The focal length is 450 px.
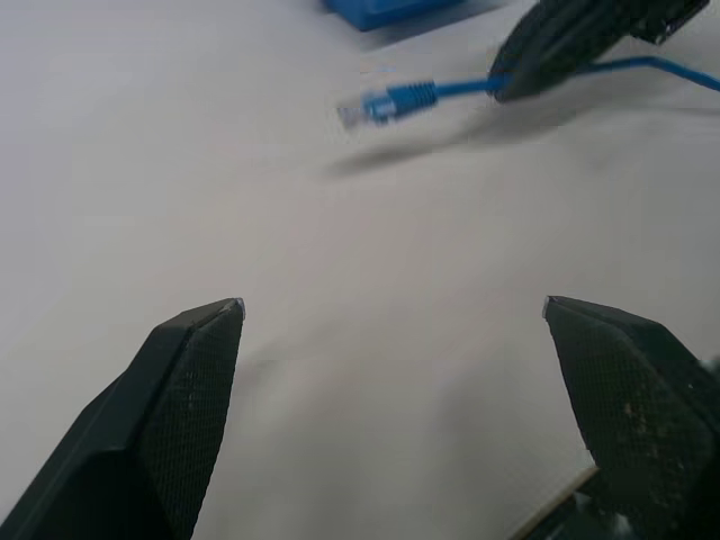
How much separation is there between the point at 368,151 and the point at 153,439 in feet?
0.568

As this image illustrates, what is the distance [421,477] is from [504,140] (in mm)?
166

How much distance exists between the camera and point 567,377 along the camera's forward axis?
0.094m

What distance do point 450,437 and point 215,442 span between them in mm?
74

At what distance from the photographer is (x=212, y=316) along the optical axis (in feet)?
0.279

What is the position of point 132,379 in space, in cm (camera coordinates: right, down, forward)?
(-3.4, 1.6, 6.5)

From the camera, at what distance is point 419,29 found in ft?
0.932

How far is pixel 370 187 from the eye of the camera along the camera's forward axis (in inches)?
7.86

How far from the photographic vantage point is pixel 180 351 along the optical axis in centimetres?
7.0

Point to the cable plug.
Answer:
(388,105)

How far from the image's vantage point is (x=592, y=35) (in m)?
0.184

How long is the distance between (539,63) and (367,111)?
7.9cm

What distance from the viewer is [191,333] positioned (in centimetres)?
7.5

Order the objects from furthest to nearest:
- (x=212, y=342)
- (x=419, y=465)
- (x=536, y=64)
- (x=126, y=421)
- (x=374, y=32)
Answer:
(x=374, y=32)
(x=536, y=64)
(x=419, y=465)
(x=212, y=342)
(x=126, y=421)

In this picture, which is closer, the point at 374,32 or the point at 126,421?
the point at 126,421

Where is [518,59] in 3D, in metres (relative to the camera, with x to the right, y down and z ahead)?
(0.072, -0.097, 0.200)

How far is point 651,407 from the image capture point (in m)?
0.066

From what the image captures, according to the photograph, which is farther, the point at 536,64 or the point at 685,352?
the point at 536,64
